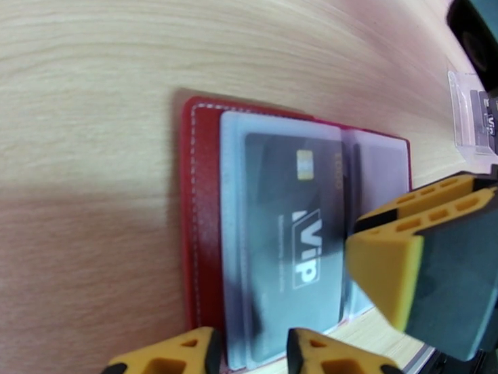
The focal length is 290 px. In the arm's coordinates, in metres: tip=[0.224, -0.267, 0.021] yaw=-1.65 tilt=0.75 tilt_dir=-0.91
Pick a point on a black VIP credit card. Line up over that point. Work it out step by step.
Black VIP credit card: at (295, 227)
Spot straight below the gripper: (244, 331)
Offset right in the picture ≈ 0.021 m
Offset up in the picture ≈ 0.037 m
Picture right, in the arm's axes = (cos(yaw), sin(yaw)) = (cos(-1.65), sin(-1.65)) = (-0.079, -0.997)
Picture up, in the arm's axes = (-sin(yaw), cos(yaw)) = (0.997, -0.079)
Move = offset right · picture right + offset up · picture up = 0.021 · (-0.079, -0.997) + 0.037 · (0.997, -0.079) = (0.035, -0.024) m
New position = tip + move = (0.224, -0.267) + (0.035, -0.024) = (0.259, -0.291) m
Length of the move = √(0.035² + (-0.024)²) = 0.042 m
Lined up before the move (within 0.02 m)? 0.042 ≥ 0.02, so no
